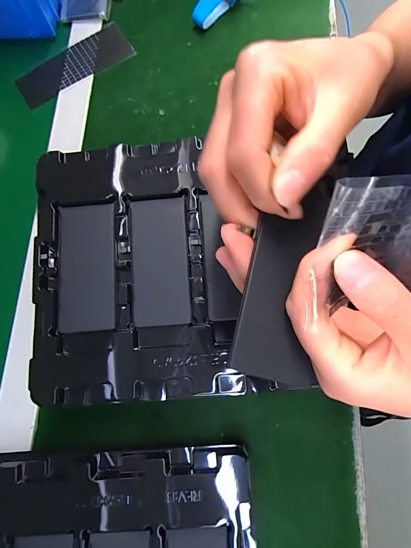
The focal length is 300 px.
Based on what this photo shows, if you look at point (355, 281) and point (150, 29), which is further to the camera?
point (150, 29)

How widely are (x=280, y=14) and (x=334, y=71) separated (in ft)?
1.154

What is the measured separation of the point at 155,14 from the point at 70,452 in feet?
1.683

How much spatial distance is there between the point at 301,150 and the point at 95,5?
1.409 feet

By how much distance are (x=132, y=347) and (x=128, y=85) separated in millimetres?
317

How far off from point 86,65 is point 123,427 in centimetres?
42.2

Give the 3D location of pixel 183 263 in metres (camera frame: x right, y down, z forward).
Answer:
(-0.019, -0.009, 0.258)

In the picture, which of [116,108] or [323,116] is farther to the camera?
[116,108]

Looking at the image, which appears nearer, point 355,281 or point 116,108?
point 355,281

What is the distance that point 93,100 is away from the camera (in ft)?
1.213

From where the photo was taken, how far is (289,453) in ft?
0.886

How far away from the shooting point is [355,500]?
0.258 meters

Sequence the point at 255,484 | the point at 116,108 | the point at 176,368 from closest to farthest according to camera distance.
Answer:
1. the point at 176,368
2. the point at 255,484
3. the point at 116,108

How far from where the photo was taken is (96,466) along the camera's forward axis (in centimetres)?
25.6

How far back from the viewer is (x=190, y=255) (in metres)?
0.259

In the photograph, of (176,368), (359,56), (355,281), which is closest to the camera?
(355,281)

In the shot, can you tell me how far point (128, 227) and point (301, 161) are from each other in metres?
0.170

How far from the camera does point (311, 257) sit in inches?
5.54

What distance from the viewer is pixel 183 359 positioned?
0.775 feet

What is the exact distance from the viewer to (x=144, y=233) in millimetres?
264

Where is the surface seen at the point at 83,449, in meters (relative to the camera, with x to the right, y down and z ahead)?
(-0.107, 0.153, 0.266)

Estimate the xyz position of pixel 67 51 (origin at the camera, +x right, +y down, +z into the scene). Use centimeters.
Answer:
(-17.5, -28.1, 38.5)

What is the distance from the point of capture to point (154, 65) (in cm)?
37.7
